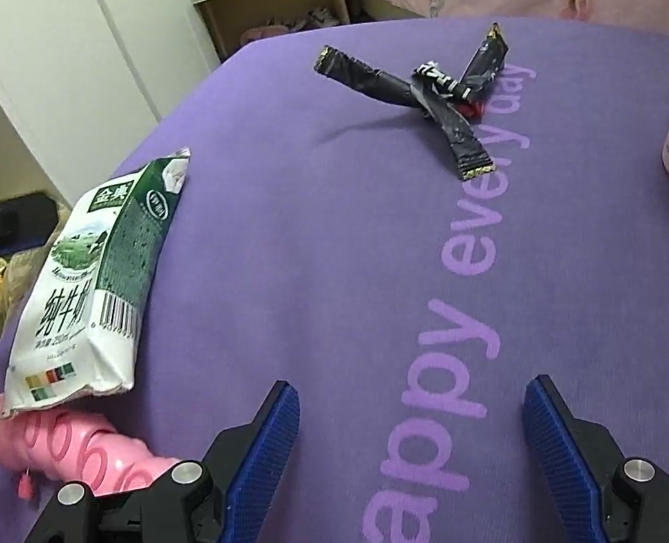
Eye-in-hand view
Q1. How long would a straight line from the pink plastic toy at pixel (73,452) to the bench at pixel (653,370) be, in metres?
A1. 0.202m

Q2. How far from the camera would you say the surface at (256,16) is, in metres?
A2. 1.760m

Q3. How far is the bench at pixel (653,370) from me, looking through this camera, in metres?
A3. 0.104m

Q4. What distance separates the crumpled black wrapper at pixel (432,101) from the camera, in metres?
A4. 0.200m

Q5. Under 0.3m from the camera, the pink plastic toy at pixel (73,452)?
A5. yep

